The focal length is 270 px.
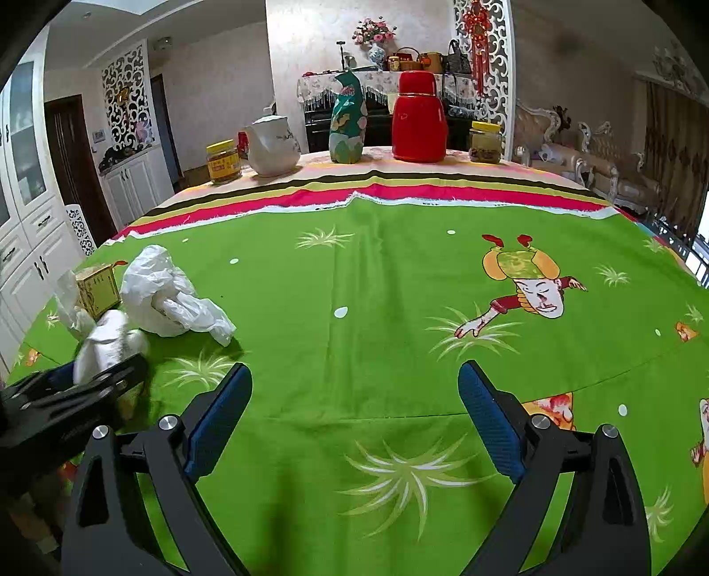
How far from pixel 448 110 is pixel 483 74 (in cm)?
50.5

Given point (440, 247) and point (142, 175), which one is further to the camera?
point (142, 175)

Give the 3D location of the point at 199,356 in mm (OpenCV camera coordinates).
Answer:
(-127, 50, 191)

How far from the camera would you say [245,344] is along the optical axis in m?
0.199

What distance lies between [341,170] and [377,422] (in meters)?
0.535

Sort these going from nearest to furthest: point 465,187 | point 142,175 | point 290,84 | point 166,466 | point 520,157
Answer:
point 166,466 → point 465,187 → point 520,157 → point 290,84 → point 142,175

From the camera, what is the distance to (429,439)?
0.133 m

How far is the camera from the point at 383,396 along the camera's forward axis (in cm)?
15.8

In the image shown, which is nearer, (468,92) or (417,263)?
(417,263)

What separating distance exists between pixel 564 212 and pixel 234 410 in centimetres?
53.2

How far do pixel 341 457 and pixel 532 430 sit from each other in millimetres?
102

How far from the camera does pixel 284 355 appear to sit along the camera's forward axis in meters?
0.189

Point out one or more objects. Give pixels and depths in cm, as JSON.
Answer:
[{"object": "red thermos", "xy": [419, 120], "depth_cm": 53.3}, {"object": "white teapot", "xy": [270, 146], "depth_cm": 52.2}, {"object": "green patterned bag", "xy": [348, 120], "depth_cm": 55.0}, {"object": "crumpled white plastic bag", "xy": [169, 297], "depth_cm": 18.9}]

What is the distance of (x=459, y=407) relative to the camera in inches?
5.76

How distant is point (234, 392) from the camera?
93mm

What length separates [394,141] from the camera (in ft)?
1.980

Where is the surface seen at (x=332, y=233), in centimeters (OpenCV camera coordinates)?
(-3.0, -7.3, 32.6)

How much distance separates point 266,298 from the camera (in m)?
0.241
